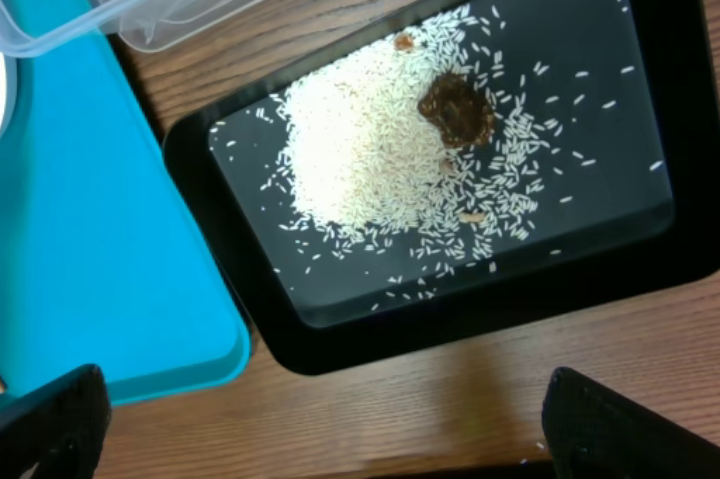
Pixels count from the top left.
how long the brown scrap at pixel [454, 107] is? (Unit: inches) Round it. 2 in
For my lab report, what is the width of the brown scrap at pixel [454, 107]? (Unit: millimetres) 28 mm
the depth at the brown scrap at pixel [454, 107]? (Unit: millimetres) 238 mm
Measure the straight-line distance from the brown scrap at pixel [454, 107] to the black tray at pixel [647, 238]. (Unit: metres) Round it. 0.15 m
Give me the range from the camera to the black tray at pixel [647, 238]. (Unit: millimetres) 270 mm
